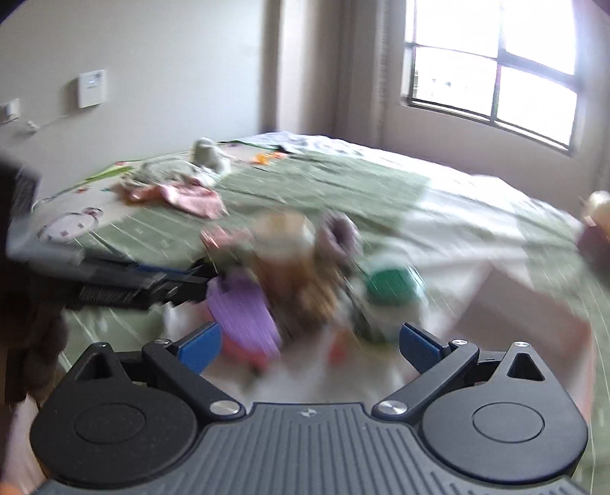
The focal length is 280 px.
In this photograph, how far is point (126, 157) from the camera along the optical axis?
1.088 metres

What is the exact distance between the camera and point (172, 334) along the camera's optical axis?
26.6cm

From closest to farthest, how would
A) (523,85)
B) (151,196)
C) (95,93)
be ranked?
(151,196) → (95,93) → (523,85)

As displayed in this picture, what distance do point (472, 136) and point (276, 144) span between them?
143.4 cm

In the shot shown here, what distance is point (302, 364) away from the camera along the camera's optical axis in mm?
280

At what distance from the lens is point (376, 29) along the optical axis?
1.583 m

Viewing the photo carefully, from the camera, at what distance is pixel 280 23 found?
1.332 meters

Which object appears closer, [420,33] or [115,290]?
[115,290]

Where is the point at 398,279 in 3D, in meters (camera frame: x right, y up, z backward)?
(0.095, -0.023, -0.290)

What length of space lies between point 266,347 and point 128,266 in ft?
0.477

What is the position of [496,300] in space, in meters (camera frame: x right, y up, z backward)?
(0.264, -0.060, -0.334)

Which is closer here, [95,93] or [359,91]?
[95,93]

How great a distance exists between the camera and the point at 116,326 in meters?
0.290

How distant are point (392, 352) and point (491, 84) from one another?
216.3 centimetres

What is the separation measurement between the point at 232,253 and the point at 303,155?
29.82 inches

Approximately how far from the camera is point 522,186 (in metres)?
1.551

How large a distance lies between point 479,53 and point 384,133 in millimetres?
1057

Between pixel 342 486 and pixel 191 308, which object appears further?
pixel 191 308

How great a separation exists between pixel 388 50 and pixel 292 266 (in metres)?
2.222

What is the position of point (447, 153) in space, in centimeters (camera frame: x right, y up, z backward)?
(101.7, 77.0, -182.3)

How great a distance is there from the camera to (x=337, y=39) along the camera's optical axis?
1.787 metres

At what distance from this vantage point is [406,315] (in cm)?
26.9

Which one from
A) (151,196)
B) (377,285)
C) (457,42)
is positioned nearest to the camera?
(377,285)
